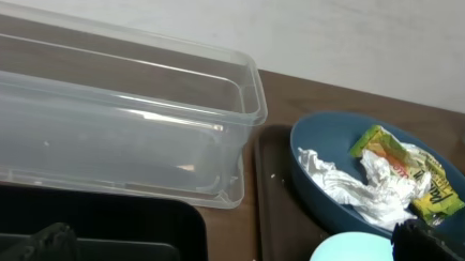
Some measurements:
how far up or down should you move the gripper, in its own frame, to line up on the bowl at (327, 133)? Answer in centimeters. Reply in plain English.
You'd move 13.8 cm down.
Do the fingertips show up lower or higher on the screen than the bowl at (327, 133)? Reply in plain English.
In the image, the fingertips appear lower than the bowl at (327, 133).
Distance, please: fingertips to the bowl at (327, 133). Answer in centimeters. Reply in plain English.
Estimated at 36.3 cm.
